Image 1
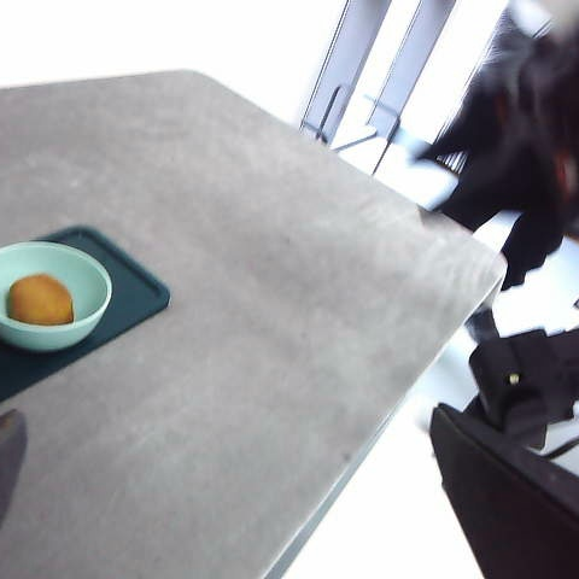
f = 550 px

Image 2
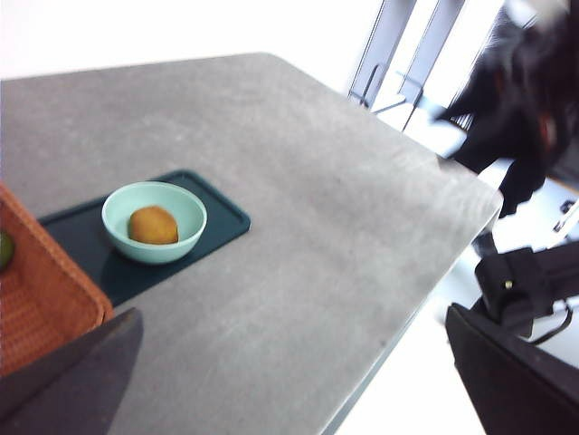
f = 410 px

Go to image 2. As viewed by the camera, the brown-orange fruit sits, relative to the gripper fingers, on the left.
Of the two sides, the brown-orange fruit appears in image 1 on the left.
